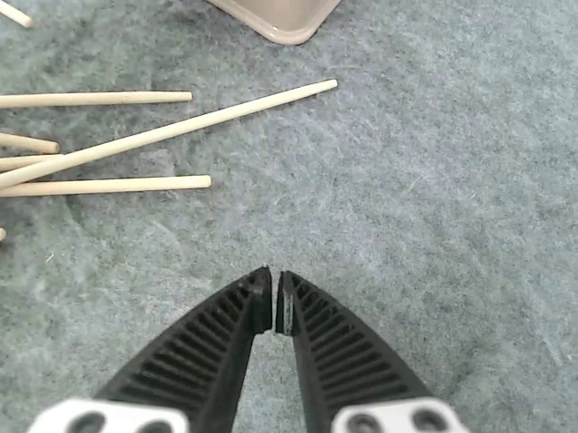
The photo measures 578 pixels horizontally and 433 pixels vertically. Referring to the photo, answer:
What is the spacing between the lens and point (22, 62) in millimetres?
200

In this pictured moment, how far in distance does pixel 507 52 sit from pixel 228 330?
23.6cm

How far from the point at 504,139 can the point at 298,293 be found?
166mm

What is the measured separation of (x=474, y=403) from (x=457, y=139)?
0.13m

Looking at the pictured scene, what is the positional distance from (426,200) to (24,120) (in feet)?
0.64

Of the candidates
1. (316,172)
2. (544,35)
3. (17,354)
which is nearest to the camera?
(17,354)

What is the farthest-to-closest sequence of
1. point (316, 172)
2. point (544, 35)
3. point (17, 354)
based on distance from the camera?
point (544, 35) > point (316, 172) > point (17, 354)

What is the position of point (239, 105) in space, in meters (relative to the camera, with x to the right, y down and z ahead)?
(-0.025, -0.056, 0.206)

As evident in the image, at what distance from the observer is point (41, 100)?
0.19 metres

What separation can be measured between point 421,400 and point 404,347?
11.4 cm

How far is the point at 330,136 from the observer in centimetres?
21.1

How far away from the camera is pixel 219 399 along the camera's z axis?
8.5cm

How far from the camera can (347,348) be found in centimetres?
9.6

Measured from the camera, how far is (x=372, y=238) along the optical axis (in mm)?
197

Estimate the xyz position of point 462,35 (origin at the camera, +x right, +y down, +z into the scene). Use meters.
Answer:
(0.102, -0.106, 0.243)

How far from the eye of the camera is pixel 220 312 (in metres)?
0.11

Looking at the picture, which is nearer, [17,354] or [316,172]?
[17,354]

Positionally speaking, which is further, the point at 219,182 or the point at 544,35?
the point at 544,35

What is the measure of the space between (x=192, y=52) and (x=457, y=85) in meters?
0.15

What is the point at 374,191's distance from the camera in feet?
0.67

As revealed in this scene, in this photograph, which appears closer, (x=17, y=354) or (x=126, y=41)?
(x=17, y=354)

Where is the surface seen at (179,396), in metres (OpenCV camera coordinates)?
(-0.021, 0.035, 0.081)

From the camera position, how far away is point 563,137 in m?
0.23
